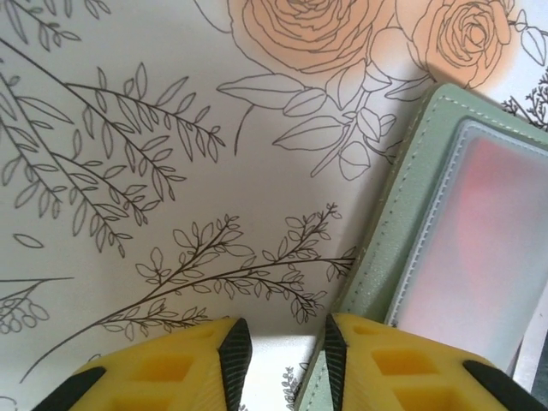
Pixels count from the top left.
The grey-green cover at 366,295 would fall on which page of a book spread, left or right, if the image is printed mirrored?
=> left
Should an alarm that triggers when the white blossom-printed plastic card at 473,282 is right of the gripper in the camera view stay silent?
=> no
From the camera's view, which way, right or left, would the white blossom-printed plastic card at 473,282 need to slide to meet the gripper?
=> left
